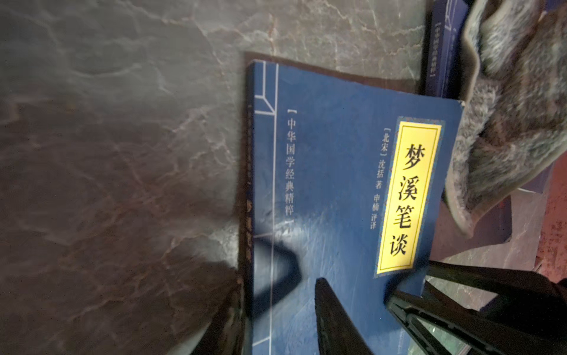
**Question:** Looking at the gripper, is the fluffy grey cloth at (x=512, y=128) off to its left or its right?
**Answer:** I'd say right.

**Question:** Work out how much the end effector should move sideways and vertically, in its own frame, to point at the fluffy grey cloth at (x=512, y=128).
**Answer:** Go 16.7 centimeters to the right and 5.2 centimeters up.

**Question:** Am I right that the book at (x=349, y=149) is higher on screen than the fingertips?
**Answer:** Yes.

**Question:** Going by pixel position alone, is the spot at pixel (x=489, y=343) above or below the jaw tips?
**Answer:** The spot at pixel (x=489, y=343) appears below the jaw tips in the camera image.

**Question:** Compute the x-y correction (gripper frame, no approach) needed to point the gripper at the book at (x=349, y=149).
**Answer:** In the tool frame, pointing the fingers straight at the book at (x=349, y=149) calls for a shift of 3.5 centimeters to the right and 5.3 centimeters up.

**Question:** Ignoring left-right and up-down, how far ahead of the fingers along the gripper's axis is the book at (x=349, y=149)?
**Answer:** Still 3.4 centimeters.

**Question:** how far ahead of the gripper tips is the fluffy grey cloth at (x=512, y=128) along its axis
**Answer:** Around 8.0 centimeters to go.

